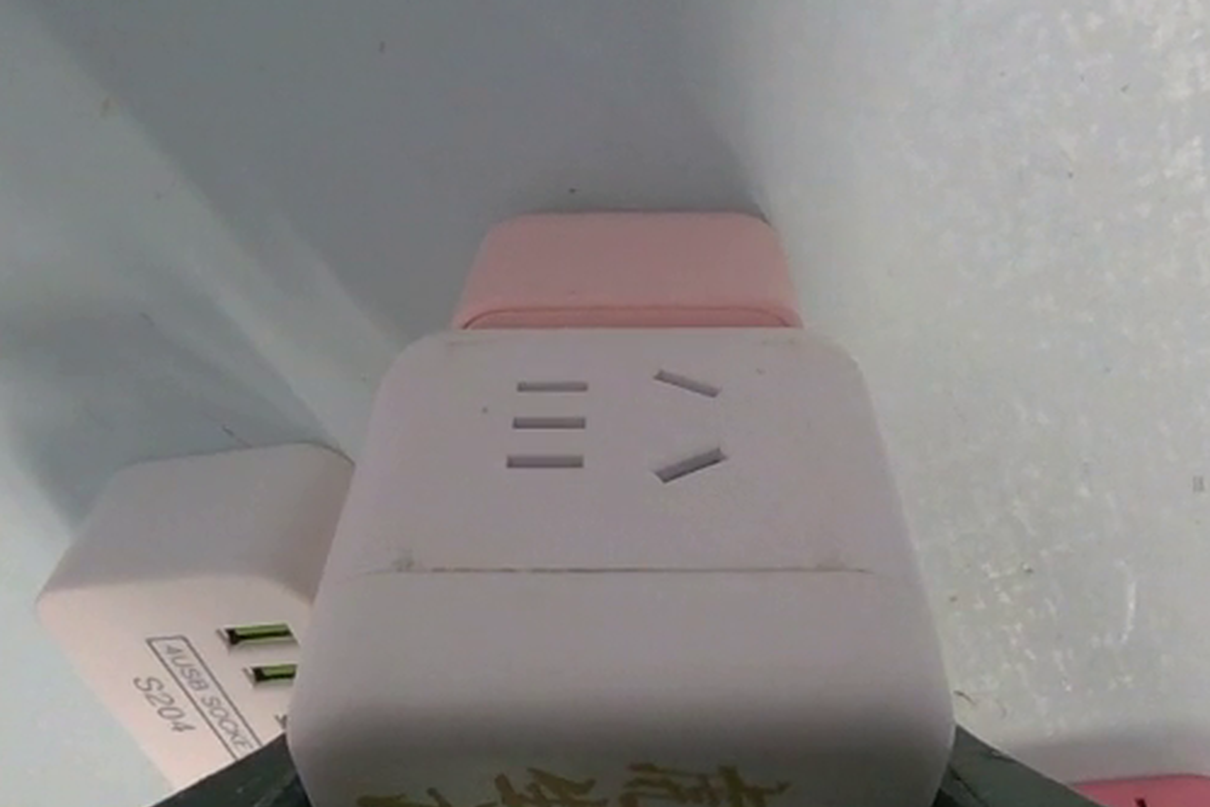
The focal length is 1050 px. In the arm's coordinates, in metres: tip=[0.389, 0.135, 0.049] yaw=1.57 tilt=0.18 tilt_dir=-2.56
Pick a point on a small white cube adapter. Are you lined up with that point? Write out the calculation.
Small white cube adapter: at (619, 740)
Going straight down, the gripper lands at: (627, 676)
Error right in the picture ≈ 0.004 m
Error up in the picture ≈ 0.043 m, ignoring height (the point only appears below the landing spot because of the viewpoint)
Picture right, in the arm's axes = (cos(yaw), sin(yaw)) = (cos(1.57), sin(1.57)) = (0.001, 1.000)
Picture up, in the arm's axes = (-sin(yaw), cos(yaw)) = (-1.000, 0.001)
Move = error right · picture right + error up · picture up = 0.004 · (0.001, 1.000) + 0.043 · (-1.000, 0.001) = (-0.043, 0.004) m
Target = tip + move = (0.389, 0.135) + (-0.043, 0.004) = (0.346, 0.139) m
Distance to move = √((-0.043)² + 0.004²) = 0.043 m
Lined up (within 0.02 m)? 0.043 ≥ 0.02, so no
